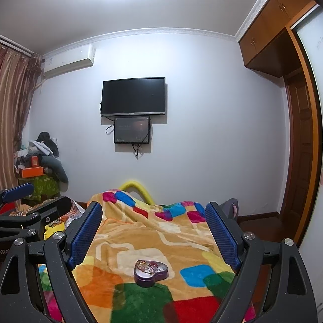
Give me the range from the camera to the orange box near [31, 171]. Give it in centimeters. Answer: Roughly 124.7 cm from the viewpoint.
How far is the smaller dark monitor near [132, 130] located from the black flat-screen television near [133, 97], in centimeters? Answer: They're about 37.2 cm apart.
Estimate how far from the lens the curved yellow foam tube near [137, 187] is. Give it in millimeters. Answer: It's roughly 1694 mm from the lens.
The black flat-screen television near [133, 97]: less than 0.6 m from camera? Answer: No.
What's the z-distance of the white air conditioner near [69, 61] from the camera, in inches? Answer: Approximately 57.2 in.
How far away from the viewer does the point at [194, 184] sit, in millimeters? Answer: The camera is 1722 mm from the point at [194, 184].
